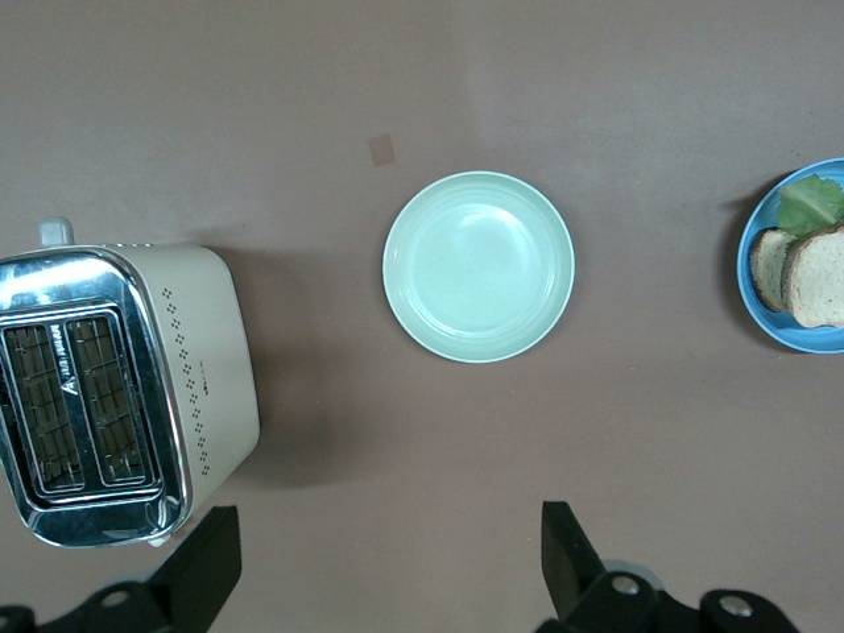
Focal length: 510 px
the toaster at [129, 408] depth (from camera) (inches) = 15.9
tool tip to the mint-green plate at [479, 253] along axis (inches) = 15.4
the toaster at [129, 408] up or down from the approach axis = down
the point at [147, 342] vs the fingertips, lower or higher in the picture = higher
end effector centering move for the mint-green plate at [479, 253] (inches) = right 2.6, up 4.0
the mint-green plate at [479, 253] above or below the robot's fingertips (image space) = above
